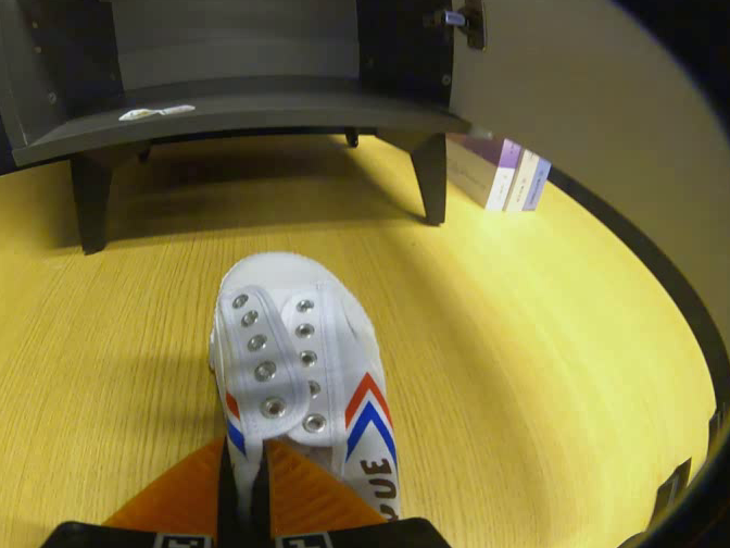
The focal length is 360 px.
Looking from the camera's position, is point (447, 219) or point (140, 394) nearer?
point (140, 394)

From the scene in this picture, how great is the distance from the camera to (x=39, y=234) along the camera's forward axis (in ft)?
0.805

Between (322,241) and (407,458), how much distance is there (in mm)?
199

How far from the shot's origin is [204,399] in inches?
6.31

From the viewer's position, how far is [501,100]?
0.661 ft

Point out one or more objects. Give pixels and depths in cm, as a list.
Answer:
- yellow wood-grain tabletop [1, 400]: 11.3 cm

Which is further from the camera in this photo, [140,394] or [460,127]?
[460,127]

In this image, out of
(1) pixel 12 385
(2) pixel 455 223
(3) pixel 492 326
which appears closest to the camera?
(1) pixel 12 385

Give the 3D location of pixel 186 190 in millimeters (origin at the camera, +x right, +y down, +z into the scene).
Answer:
(-185, -107, 338)

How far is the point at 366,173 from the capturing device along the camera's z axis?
422mm

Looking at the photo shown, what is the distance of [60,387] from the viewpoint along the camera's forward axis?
137 mm

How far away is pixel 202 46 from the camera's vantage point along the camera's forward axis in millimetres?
350

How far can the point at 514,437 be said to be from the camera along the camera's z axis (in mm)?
173

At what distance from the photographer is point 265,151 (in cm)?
45.1

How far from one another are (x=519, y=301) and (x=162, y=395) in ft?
0.870

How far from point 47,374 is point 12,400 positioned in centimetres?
3.2

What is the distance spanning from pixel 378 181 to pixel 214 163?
0.208 meters

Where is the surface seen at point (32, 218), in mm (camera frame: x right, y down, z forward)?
(-365, -85, 268)
